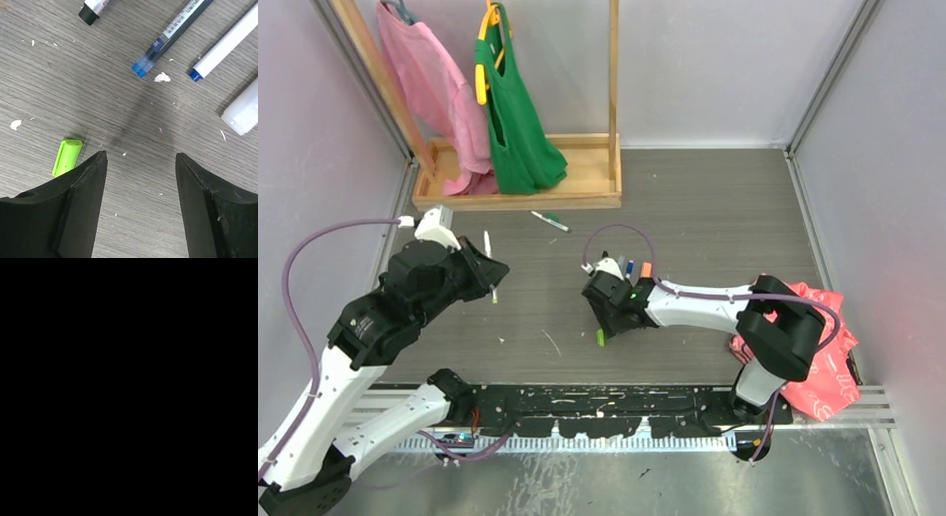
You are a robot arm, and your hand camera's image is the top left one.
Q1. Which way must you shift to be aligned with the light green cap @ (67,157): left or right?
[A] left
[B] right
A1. [A] left

